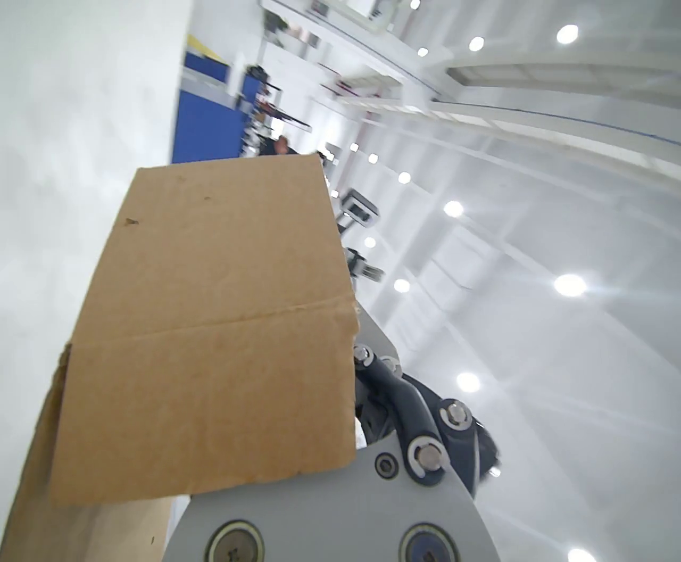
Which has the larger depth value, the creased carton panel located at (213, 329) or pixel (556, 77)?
pixel (556, 77)
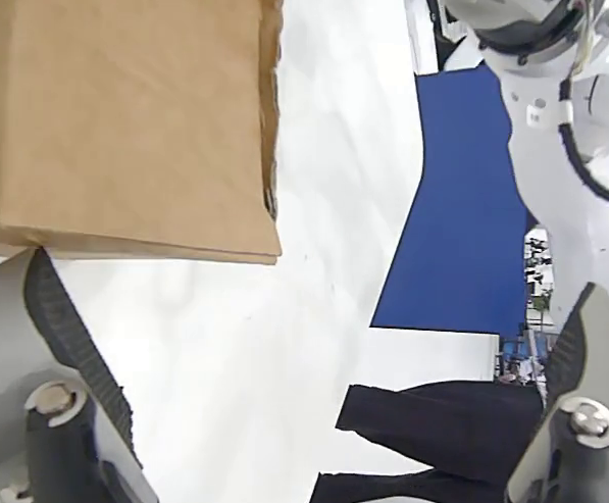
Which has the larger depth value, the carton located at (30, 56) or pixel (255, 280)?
pixel (255, 280)
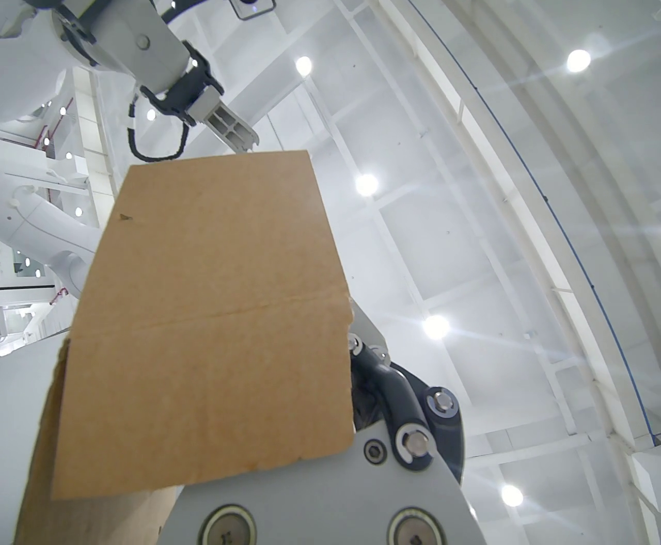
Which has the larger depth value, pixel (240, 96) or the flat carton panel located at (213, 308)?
pixel (240, 96)
